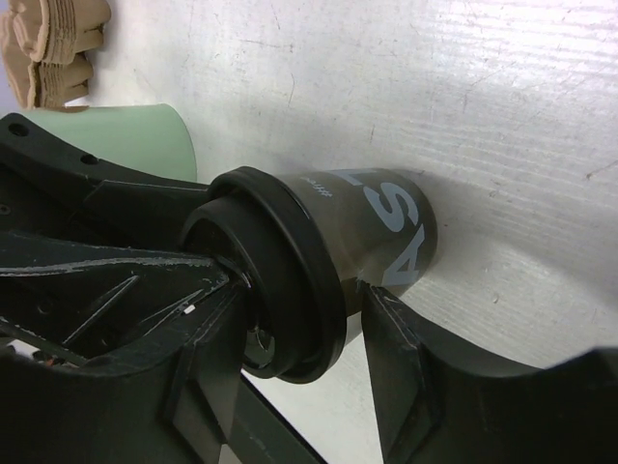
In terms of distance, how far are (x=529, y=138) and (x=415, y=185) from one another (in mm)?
55

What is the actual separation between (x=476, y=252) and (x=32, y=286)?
19.5 centimetres

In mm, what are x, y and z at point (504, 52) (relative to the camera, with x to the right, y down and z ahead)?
(80, -72, 152)

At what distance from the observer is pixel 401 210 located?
169 mm

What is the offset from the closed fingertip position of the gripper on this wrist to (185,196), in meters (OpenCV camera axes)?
(-0.052, -0.034, 0.024)

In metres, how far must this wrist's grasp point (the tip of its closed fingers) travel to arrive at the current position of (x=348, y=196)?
0.037

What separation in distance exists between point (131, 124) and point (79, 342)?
0.223m

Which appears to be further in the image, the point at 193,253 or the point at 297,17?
the point at 297,17

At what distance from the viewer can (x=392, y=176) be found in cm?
19.0

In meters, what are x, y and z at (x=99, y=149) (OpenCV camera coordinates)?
(-0.167, -0.065, 0.303)

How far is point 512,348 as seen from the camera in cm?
18.0

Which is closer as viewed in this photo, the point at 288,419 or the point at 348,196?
the point at 348,196

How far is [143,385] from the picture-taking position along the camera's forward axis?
6.2 cm

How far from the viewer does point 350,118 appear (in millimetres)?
215

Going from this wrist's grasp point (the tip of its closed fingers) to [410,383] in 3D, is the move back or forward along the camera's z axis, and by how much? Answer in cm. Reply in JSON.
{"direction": "back", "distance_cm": 6.1}

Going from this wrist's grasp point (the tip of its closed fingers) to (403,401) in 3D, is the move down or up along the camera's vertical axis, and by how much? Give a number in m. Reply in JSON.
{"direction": "down", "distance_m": 0.025}

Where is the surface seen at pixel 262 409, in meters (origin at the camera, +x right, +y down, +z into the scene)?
(-0.046, 0.181, 0.384)

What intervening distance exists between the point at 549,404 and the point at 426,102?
163 millimetres

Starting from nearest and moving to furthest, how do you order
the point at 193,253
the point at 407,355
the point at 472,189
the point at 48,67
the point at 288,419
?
the point at 407,355 < the point at 193,253 < the point at 472,189 < the point at 288,419 < the point at 48,67

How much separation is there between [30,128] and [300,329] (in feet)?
0.525

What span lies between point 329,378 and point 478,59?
232 millimetres

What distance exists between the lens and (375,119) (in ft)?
0.669

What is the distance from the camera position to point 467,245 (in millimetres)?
184

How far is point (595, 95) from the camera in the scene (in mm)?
135

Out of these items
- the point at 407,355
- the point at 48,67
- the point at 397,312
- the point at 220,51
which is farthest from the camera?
the point at 48,67

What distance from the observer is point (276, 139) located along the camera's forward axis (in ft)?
0.870
